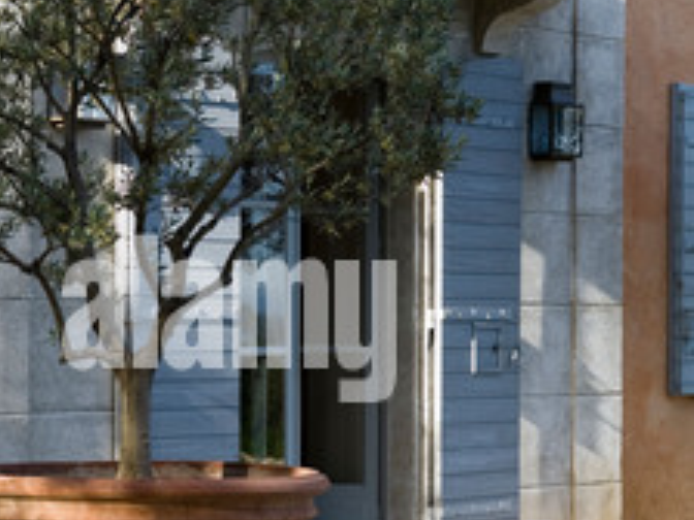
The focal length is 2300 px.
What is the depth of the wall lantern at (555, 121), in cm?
1068.0
